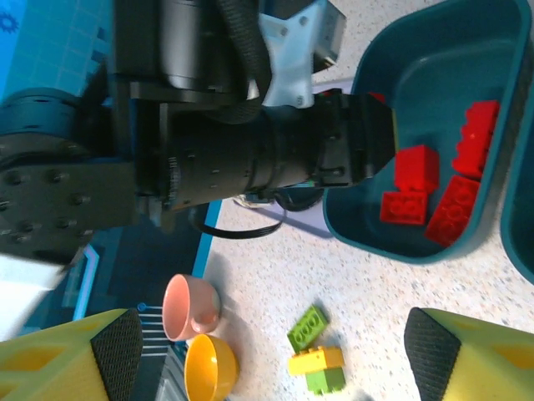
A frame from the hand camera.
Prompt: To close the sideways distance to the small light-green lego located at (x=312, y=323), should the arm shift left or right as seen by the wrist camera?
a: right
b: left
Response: a

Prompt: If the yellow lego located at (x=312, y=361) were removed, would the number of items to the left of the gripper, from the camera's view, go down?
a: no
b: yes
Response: a

